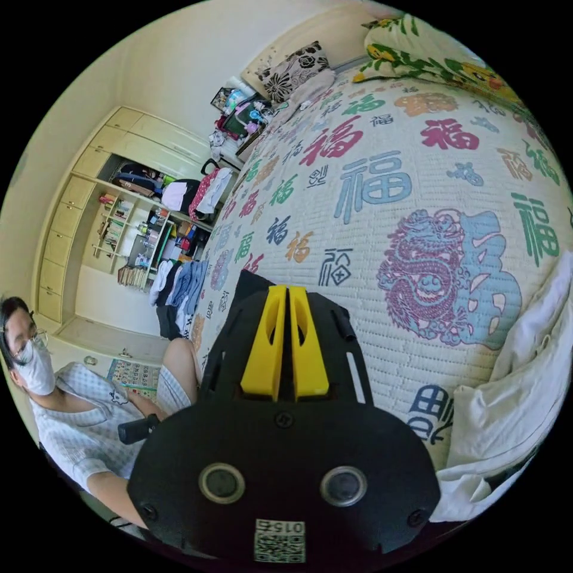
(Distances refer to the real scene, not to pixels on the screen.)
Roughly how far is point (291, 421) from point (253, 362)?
29 millimetres

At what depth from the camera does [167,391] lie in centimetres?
47.4

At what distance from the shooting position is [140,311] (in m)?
2.181

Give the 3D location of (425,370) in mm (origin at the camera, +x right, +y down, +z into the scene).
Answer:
(138, 80, 121)

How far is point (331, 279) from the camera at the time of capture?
0.236 m

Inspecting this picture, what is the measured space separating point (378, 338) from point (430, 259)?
0.108 m

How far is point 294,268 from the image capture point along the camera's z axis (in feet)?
0.978

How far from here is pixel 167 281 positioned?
67.8 centimetres

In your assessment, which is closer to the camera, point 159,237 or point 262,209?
point 262,209

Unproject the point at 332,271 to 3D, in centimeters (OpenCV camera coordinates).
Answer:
(6.6, -2.8, 23.8)

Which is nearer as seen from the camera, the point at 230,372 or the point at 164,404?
the point at 230,372

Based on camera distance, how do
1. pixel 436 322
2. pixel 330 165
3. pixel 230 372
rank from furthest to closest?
pixel 330 165, pixel 436 322, pixel 230 372

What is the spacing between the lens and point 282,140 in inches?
24.91

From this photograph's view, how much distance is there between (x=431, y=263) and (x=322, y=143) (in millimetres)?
446

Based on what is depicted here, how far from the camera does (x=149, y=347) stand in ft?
6.664

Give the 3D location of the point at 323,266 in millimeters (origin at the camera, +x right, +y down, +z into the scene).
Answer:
(56, -38, 253)

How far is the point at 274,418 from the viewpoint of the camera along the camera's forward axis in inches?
1.77

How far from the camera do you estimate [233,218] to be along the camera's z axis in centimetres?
68.5

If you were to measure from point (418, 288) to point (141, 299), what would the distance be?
3.225 m

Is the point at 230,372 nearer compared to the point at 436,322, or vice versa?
the point at 230,372

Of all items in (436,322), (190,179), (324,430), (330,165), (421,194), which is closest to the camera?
(324,430)

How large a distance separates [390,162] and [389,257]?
0.183m

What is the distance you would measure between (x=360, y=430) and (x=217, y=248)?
805 mm
